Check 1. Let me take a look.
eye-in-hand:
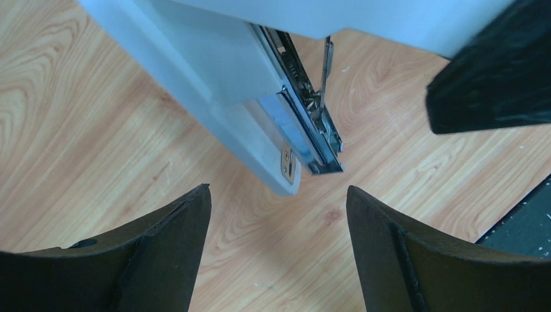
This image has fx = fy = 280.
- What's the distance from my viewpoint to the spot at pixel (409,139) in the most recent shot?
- ~24.4 cm
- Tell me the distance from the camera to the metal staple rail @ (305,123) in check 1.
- ~9.0 cm
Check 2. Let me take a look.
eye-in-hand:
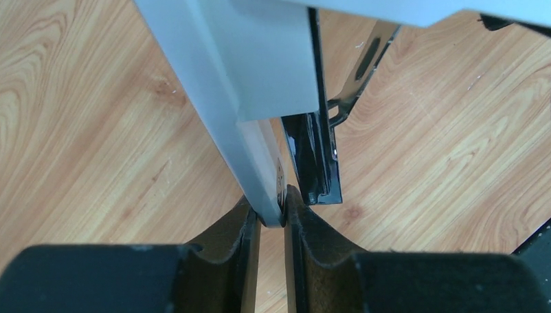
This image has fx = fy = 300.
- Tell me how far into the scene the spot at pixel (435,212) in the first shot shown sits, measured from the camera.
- ~25.3 cm
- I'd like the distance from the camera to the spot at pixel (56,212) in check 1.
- ~24.2 cm
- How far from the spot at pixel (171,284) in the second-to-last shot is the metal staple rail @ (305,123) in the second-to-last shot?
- ~7.0 cm
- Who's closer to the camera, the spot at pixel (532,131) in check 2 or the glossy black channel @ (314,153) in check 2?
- The glossy black channel @ (314,153) in check 2
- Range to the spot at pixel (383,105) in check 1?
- ~23.9 cm
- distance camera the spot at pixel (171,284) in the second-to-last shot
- ~9.5 cm
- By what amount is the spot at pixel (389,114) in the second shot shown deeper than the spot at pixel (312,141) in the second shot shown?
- ~11.4 cm
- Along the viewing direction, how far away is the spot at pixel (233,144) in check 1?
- ~7.7 cm
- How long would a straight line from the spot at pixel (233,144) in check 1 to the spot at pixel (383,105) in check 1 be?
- ~19.5 cm
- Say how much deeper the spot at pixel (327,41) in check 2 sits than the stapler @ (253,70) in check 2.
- ~15.7 cm
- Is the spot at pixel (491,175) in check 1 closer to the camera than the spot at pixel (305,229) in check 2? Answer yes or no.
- No
